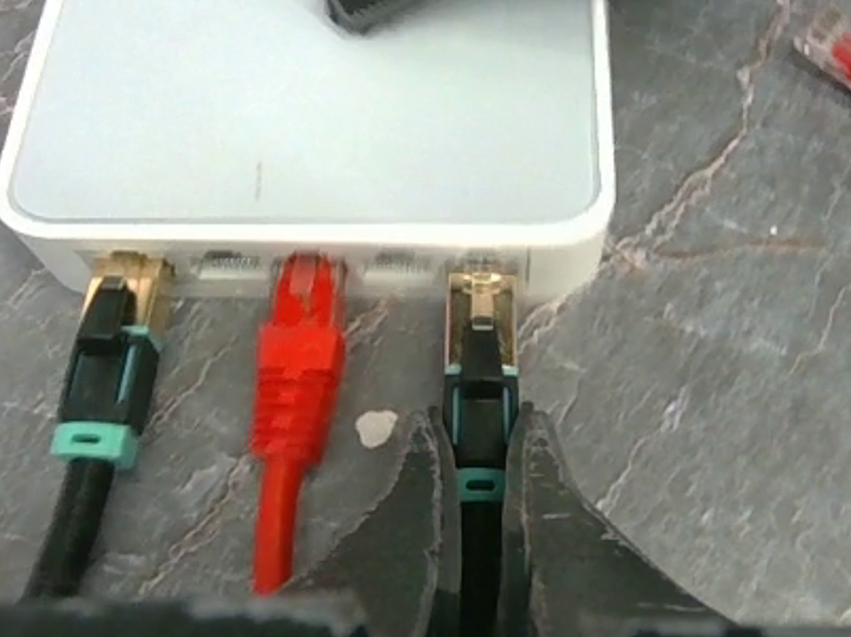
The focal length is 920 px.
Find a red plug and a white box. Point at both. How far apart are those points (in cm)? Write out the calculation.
Red plug: pixel (299, 339), depth ≈ 14.9 cm
White box: pixel (236, 138), depth ≈ 15.4 cm
Difference across the image ≈ 3.6 cm
Depth difference = 15.4 − 14.9 = 0.5 cm
Straight-line distance = √(difference across the image² + depth difference²) = √(3.6² + 0.5²) = 3.6 cm
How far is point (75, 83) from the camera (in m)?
0.159
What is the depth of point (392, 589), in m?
0.080
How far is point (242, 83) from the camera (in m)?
0.159
